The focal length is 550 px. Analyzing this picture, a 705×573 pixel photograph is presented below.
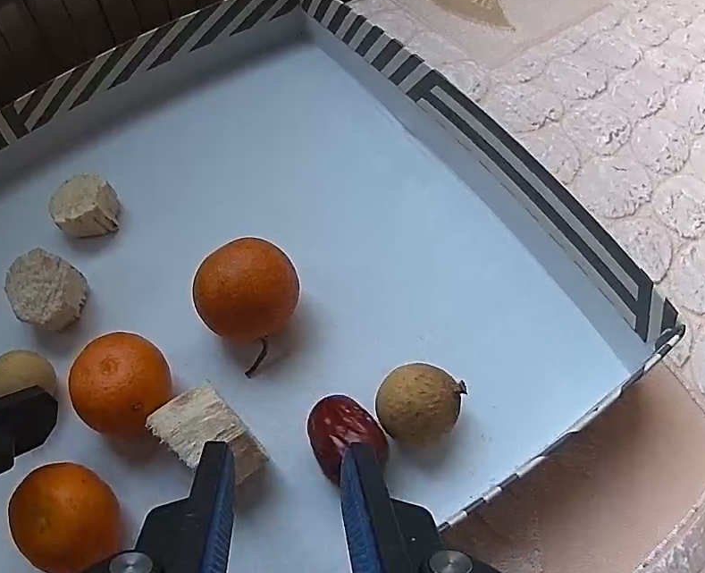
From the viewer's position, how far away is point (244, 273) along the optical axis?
156 millimetres

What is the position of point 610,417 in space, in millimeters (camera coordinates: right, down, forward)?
(87, 42, 165)

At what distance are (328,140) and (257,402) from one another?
114 millimetres

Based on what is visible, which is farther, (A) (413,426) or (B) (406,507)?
(A) (413,426)

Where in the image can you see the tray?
(542,188)

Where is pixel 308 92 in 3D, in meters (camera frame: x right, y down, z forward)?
(-0.018, -0.088, 0.240)

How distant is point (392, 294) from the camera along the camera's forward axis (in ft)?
0.614

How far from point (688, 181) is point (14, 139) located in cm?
30.8

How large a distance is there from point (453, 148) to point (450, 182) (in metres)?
0.013

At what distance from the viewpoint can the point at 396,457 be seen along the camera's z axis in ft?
0.520

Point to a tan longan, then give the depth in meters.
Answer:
(419, 402), 0.145 meters

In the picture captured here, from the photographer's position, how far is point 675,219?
0.683ft

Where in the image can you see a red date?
(346,435)

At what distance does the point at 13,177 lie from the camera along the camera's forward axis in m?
0.218

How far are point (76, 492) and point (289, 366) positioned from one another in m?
0.077

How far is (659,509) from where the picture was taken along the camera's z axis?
0.149 meters

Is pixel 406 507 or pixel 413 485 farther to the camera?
pixel 413 485

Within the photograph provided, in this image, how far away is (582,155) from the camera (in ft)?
0.733

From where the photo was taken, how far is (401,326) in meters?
0.181

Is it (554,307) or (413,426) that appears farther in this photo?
(554,307)
